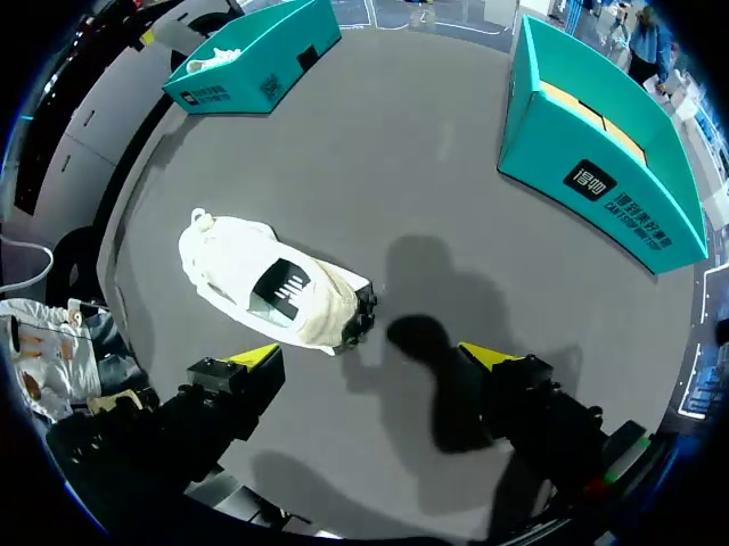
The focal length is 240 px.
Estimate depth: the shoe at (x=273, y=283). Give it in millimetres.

Roughly 242 millimetres from the viewpoint.

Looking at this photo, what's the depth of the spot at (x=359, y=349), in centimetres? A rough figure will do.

Roughly 26 centimetres from the viewpoint.

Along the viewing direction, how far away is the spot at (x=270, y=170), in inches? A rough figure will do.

Looks like 13 inches.

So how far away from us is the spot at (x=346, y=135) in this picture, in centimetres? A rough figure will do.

32 centimetres or so.

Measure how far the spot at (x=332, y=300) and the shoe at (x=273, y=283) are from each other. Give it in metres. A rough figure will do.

Roughly 0.10 metres in a straight line.

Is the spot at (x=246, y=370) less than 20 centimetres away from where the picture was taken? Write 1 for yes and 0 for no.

1

